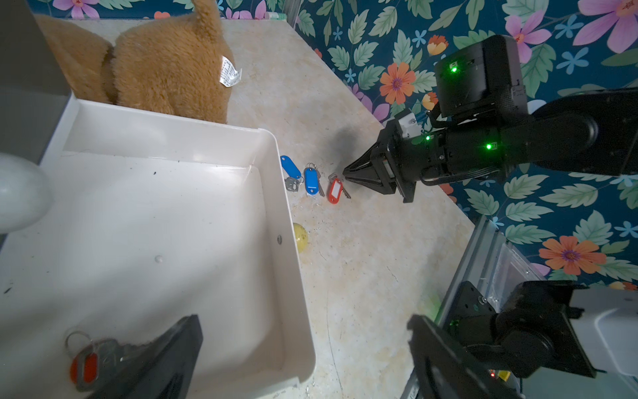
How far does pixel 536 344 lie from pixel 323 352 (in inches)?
8.56

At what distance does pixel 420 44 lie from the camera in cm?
49.0

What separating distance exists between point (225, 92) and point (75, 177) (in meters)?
0.158

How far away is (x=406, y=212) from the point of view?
449mm

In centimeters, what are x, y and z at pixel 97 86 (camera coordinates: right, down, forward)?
(-22.4, -11.5, 23.6)

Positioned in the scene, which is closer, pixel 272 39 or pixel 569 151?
pixel 569 151

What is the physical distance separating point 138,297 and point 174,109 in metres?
0.193

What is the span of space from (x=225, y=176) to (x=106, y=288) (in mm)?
130

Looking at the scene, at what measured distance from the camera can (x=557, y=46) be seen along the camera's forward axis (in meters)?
0.372

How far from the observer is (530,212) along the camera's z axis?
0.494 meters

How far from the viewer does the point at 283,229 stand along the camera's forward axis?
20.3 centimetres

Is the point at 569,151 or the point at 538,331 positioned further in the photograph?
the point at 538,331

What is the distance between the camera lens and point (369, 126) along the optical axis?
0.543m

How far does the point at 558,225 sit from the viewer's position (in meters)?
0.471

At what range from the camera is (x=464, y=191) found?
22.34 inches

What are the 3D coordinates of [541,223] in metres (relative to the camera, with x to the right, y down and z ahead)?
(0.514, 0.046, 0.489)

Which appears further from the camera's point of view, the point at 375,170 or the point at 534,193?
the point at 534,193
